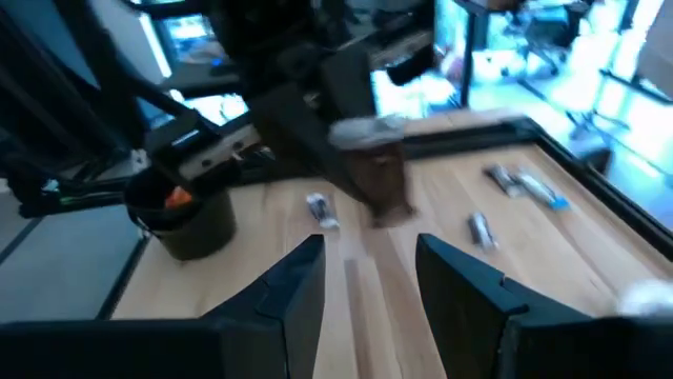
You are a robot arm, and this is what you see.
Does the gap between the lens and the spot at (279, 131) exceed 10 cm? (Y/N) Y.
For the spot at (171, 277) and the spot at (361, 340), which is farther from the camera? The spot at (171, 277).
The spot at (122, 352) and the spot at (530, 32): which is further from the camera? The spot at (530, 32).
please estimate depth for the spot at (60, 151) 250.1 cm.
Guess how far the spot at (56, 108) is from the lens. 234.9 cm.
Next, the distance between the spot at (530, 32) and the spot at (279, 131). 373.3 cm.
